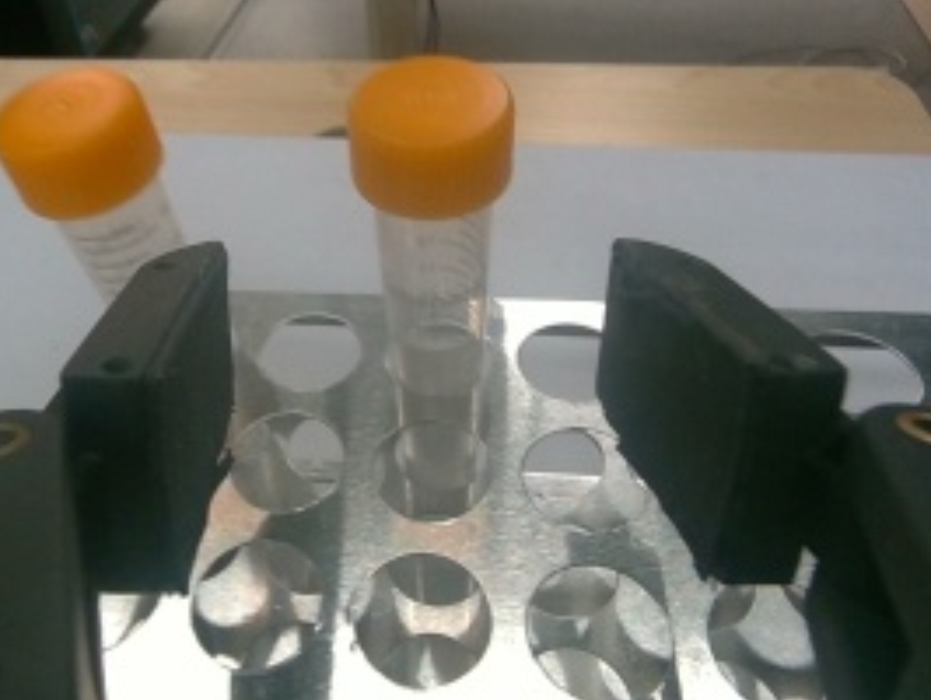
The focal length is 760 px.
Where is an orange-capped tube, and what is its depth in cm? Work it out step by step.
Location: (78, 145)
Edge pixels: (37, 213), (156, 133)
Apparent size = √((156 − 37)² + (213 − 133)²) = 143 px
Actual size ≈ 1.9 cm
Depth = focal length × actual size ÷ apparent size = 760 × 1.9 ÷ 143 = 10.1 cm
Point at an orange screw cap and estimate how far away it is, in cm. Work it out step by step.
Location: (432, 106)
Edge pixels: (351, 138), (512, 138)
Apparent size = 512 − 351 = 161 px
Actual size ≈ 1.9 cm
Depth = focal length × actual size ÷ apparent size = 760 × 1.9 ÷ 161 = 9.0 cm
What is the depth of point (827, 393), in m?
0.074
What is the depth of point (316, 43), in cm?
179.8
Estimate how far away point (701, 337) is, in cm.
8.4
